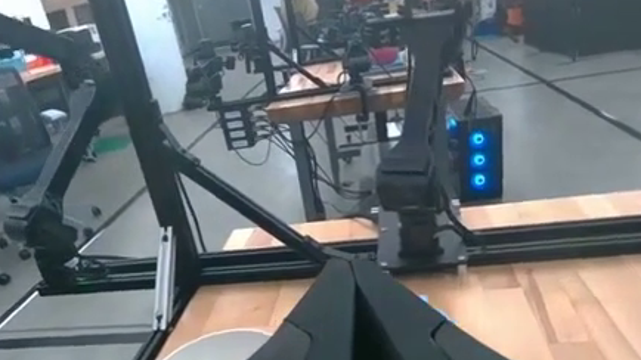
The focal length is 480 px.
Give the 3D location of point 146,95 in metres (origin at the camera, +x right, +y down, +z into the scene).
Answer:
(-0.236, -0.115, 0.648)

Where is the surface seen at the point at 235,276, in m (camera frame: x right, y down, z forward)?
(-0.135, 0.153, 0.744)

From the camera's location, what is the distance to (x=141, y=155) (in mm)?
674

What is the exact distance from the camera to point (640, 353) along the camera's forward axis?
1.590 ft

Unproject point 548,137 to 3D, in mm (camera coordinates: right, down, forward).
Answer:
(1642, -299, 3491)

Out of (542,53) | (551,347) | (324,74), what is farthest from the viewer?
(542,53)

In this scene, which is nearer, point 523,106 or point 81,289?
point 81,289

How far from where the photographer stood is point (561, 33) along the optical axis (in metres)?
5.226

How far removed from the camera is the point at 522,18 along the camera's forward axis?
546.1 centimetres

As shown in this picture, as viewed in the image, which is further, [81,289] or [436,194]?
[81,289]

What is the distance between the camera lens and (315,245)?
2.341 ft

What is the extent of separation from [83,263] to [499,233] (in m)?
0.699

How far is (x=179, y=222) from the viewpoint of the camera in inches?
28.24

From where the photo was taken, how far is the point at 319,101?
6.455 ft

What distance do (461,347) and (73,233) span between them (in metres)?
0.853

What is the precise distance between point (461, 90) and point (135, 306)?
72.99 inches

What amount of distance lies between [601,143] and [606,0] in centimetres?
257.2

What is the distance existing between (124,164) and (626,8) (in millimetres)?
5252

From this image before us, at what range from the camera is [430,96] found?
2.200 feet

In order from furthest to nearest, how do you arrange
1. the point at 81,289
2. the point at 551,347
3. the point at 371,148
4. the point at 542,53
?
1. the point at 542,53
2. the point at 371,148
3. the point at 81,289
4. the point at 551,347

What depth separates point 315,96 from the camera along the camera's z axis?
2.042 m

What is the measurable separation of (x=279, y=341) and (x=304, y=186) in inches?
82.11

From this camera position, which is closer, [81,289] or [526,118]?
[81,289]
